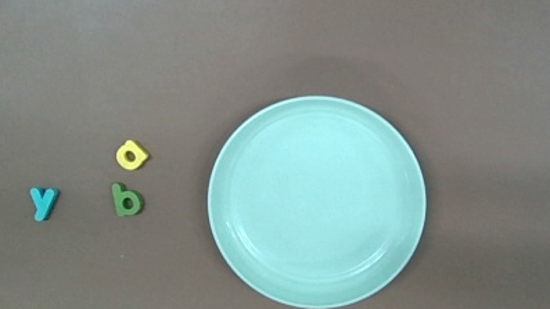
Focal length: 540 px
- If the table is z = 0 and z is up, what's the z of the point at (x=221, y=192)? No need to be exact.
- Approximately 0.02 meters
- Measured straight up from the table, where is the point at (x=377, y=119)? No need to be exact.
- Approximately 0.02 meters
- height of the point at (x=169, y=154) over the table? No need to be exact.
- Approximately 0.00 meters
